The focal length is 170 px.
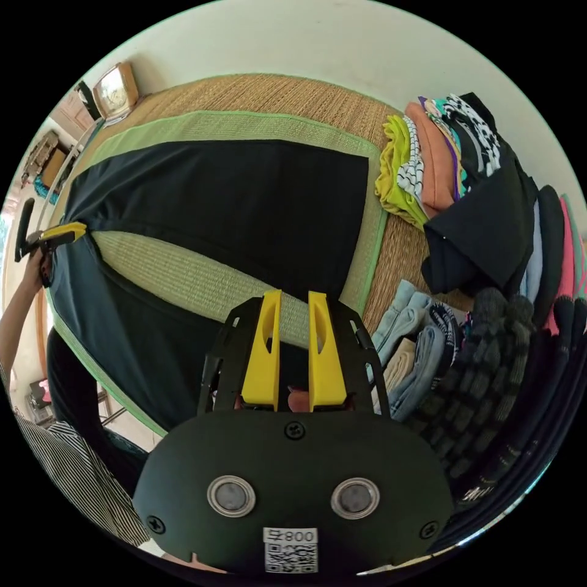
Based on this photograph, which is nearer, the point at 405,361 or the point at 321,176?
the point at 405,361

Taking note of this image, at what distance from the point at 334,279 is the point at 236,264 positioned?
0.13 m

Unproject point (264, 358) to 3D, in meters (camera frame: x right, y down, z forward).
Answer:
(-0.014, 0.027, 0.073)

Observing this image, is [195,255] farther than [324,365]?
Yes

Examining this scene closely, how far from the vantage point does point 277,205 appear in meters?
0.21

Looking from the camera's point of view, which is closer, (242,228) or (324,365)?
(324,365)

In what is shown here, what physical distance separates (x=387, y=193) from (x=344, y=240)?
9.2cm

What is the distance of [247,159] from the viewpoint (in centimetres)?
20.8

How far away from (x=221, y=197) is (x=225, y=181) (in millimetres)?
28

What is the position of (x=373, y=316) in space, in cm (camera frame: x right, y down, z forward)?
(10.4, 2.5, 21.6)

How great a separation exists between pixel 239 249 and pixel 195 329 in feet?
0.39

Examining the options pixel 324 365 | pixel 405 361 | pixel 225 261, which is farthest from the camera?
pixel 225 261

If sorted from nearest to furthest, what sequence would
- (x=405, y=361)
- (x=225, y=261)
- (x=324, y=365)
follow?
(x=324, y=365) → (x=405, y=361) → (x=225, y=261)

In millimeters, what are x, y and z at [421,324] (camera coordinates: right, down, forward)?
(151, 32, 172)

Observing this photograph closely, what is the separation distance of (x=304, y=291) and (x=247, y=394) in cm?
16.1

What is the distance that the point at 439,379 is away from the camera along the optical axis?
3.95 inches

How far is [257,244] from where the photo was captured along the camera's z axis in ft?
0.68

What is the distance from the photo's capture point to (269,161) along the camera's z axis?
210 millimetres

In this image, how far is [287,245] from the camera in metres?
0.21

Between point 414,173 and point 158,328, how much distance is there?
40.8cm

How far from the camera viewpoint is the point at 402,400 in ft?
0.41

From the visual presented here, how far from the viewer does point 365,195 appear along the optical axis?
8.46 inches

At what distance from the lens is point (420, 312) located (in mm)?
171
